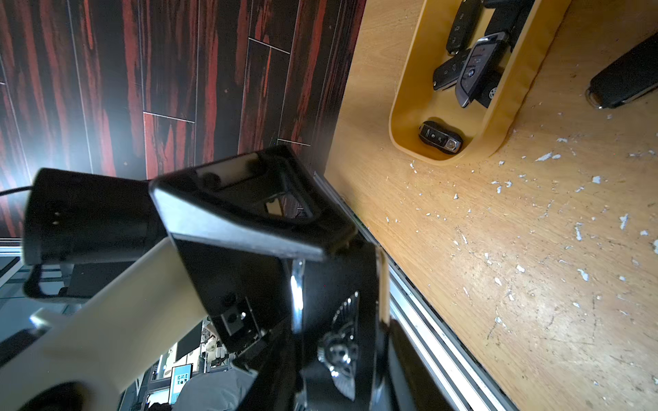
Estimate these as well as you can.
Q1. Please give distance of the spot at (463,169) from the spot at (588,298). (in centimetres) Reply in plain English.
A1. 17.7 cm or so.

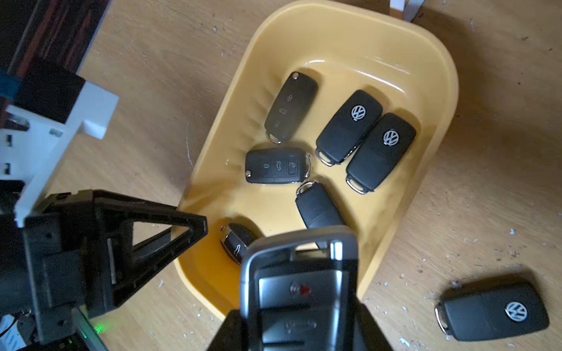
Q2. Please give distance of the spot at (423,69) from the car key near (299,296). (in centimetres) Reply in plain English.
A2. 18.9 cm or so.

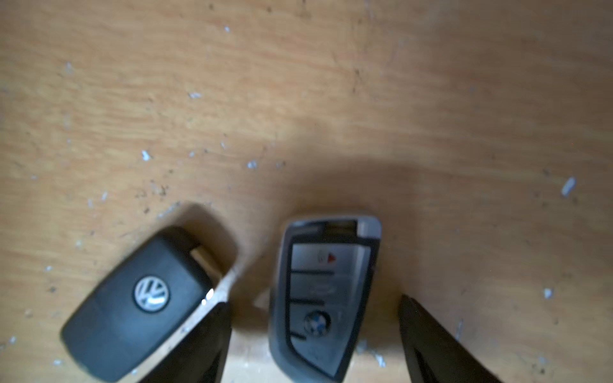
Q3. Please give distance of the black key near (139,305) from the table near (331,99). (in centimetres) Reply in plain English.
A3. 10.7 cm or so.

